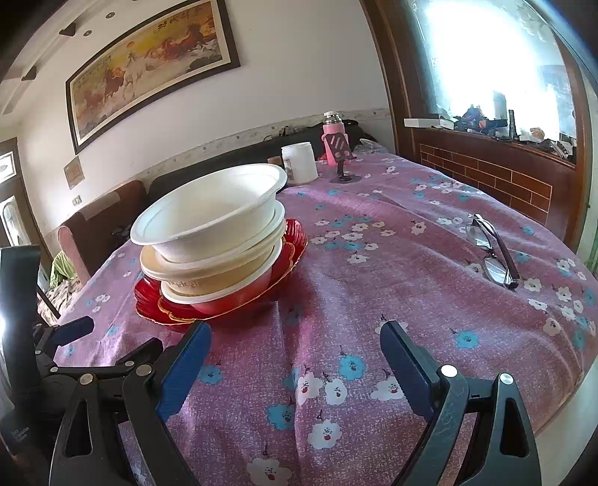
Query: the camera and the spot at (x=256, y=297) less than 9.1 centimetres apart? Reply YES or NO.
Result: NO
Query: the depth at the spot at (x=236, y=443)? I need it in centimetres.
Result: 10
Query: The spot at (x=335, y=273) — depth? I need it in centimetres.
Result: 24
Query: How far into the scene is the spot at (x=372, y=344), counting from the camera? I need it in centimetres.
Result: 16
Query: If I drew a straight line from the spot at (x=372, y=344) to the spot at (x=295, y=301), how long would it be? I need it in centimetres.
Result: 8
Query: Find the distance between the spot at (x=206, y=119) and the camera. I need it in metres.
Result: 1.55
